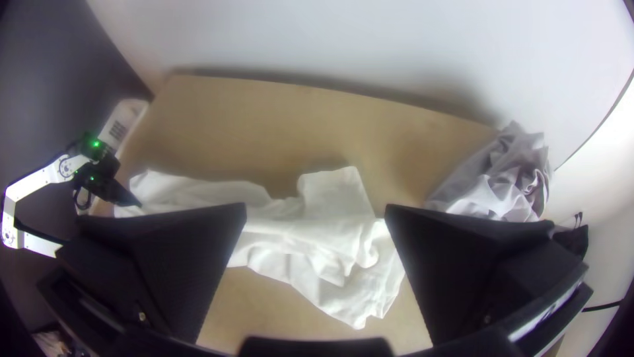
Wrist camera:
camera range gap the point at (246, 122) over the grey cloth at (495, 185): 10.0 inches
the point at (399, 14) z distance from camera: 15.8 inches
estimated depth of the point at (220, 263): 2.9 inches
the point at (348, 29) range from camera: 19.0 inches
